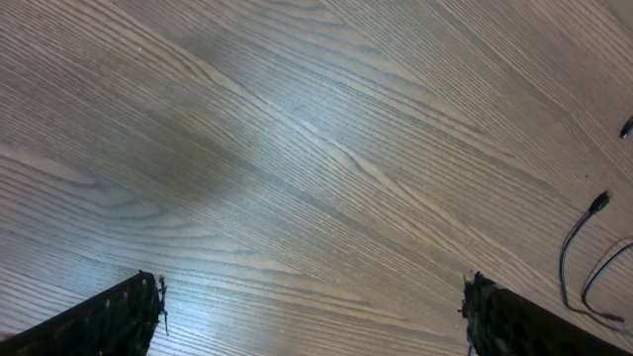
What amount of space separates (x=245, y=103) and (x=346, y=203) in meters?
0.171

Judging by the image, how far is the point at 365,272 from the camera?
1.416ft

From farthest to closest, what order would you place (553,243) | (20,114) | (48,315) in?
(553,243) → (48,315) → (20,114)

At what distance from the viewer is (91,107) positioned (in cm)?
31.6

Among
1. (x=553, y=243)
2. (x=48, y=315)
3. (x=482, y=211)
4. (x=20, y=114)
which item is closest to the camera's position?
(x=20, y=114)

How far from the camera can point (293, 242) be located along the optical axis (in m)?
0.397

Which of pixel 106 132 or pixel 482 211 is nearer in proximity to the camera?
pixel 106 132

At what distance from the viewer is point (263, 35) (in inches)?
13.62

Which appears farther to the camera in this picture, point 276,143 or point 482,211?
point 482,211

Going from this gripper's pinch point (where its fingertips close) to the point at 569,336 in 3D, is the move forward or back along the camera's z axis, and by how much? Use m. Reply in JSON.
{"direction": "back", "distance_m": 0.034}

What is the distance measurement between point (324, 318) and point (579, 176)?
0.453m

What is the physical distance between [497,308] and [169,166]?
0.337 meters

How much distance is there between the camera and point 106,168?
1.081 ft

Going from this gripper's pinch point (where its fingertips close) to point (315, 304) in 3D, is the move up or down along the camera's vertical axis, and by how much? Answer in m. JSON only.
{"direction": "down", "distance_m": 0.130}

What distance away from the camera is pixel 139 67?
321 millimetres

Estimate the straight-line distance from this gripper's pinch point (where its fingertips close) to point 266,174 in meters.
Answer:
0.287

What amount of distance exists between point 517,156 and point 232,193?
0.404 m

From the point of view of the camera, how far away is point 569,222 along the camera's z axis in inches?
20.29

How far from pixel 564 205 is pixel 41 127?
0.696 m

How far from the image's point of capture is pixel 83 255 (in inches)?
13.31

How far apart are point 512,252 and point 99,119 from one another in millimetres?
578

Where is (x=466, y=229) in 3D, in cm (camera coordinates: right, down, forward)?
(21.6, 7.4, 46.3)

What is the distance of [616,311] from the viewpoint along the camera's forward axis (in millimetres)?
587

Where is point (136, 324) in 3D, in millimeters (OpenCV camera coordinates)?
(-49, 39, 86)

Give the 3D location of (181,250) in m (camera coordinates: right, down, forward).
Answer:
(-0.155, 0.082, 0.364)

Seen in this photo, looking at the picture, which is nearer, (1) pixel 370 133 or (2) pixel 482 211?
(1) pixel 370 133

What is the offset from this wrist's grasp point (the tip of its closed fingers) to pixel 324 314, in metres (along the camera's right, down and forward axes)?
(0.011, 0.148, 0.332)
